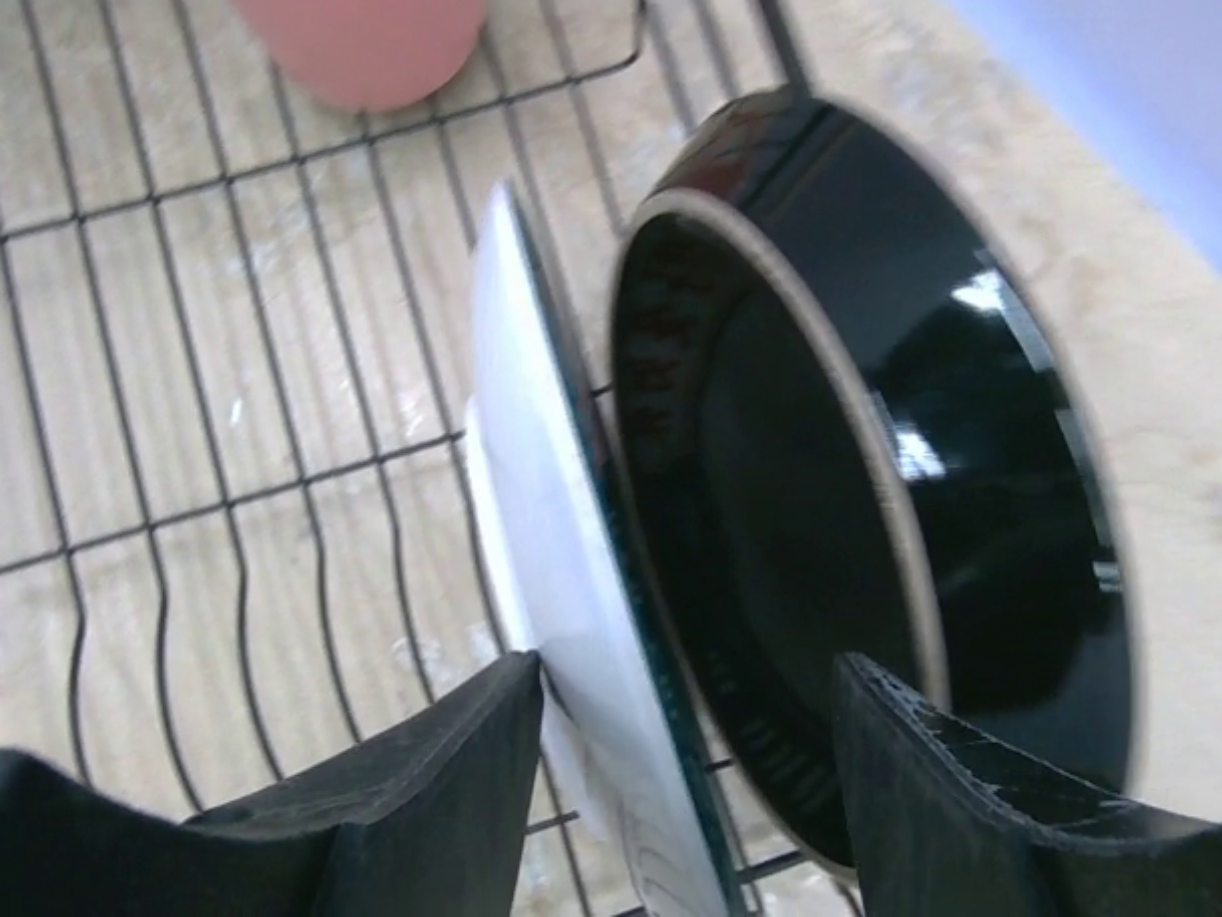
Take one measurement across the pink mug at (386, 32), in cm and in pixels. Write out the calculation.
Physical size: about 7.4 cm
Opposite edges: (253, 32), (478, 32)
Size in pixels = 478 - 253 = 225 px
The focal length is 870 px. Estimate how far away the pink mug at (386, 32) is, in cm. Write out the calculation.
Depth = focal length * physical size / size in pixels = 870 * 7.4 / 225 = 28.6 cm
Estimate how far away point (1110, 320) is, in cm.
34.2
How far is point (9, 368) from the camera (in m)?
0.319
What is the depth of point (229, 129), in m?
0.333
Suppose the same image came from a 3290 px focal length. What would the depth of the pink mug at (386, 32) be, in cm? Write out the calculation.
Depth = focal length * physical size / size in pixels = 3290 * 7.4 / 225 = 108.2 cm
